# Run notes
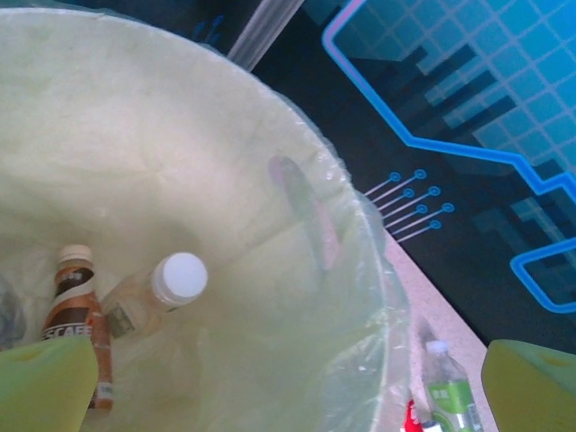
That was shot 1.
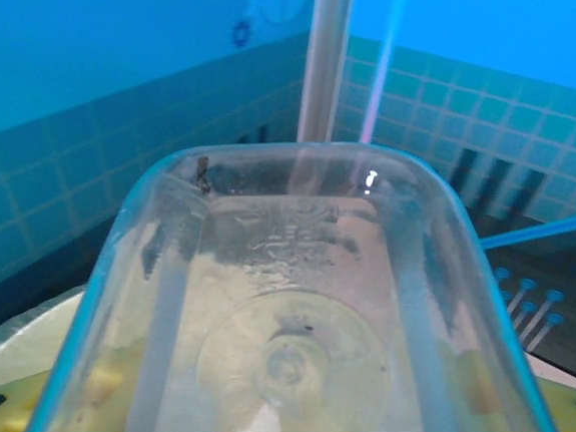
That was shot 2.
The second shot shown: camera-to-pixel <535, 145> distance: 49.1 centimeters
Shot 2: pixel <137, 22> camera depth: 30.0 centimeters
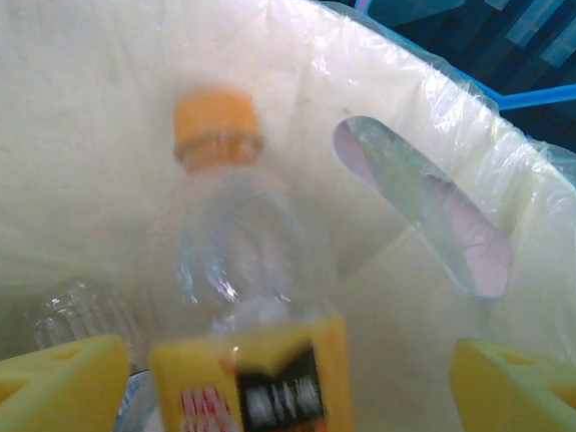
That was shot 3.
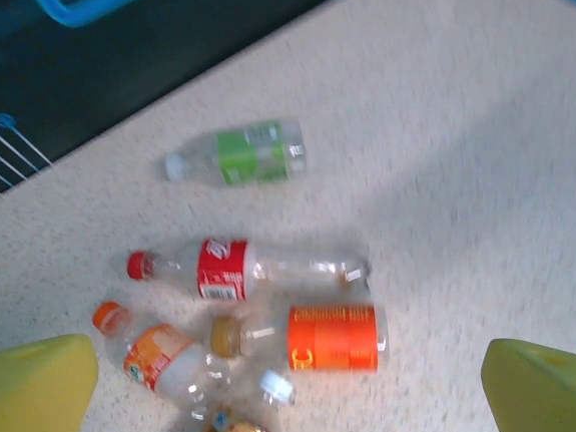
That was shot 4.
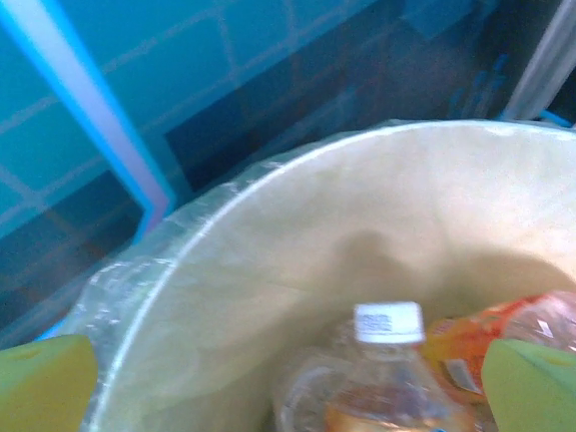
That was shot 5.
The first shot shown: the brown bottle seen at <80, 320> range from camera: 35.2 centimeters
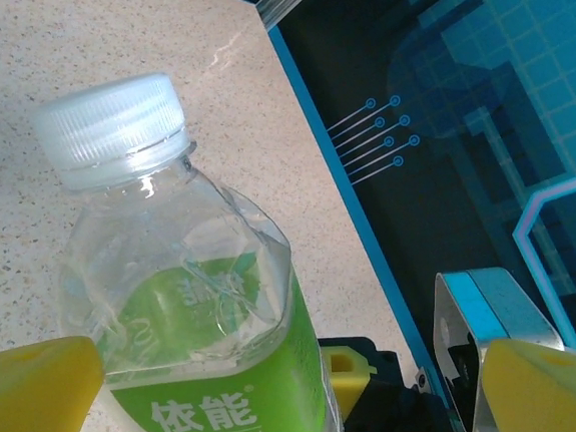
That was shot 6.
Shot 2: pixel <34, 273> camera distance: 31.1 centimeters
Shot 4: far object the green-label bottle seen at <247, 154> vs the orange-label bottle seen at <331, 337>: the green-label bottle
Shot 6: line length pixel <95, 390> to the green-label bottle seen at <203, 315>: 3.6 centimeters
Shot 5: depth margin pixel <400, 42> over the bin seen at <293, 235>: 7.5 centimeters
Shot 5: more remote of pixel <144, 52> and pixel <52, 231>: pixel <52, 231>
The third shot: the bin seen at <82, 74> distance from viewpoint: 14.4 centimeters
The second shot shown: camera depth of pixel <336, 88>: 58.7 centimeters
